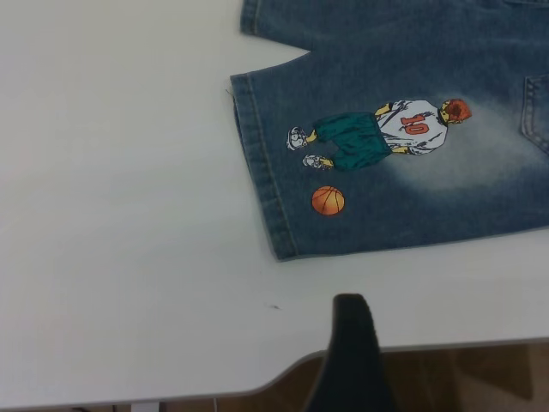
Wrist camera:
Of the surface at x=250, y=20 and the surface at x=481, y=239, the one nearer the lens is the surface at x=481, y=239.
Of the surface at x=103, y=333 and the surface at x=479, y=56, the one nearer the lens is the surface at x=103, y=333.
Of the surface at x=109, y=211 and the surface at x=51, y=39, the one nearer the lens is the surface at x=109, y=211.
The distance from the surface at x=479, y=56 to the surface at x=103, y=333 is 40.4 cm.
